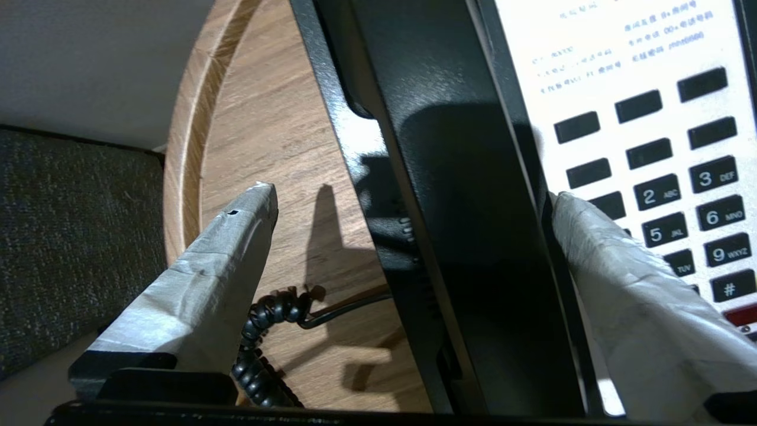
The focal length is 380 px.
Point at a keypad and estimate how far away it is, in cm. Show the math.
Position in the image: (658, 193)
Endpoints: (636, 199), (677, 185)
Apparent span = √((677 - 636)² + (199 - 185)²) = 43 px
Real span ≈ 1.6 cm
Depth = focal length · real span / apparent span = 380 · 1.6 / 43 = 14.1 cm
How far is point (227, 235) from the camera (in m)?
0.103
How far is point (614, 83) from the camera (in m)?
0.144
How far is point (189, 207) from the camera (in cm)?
19.2
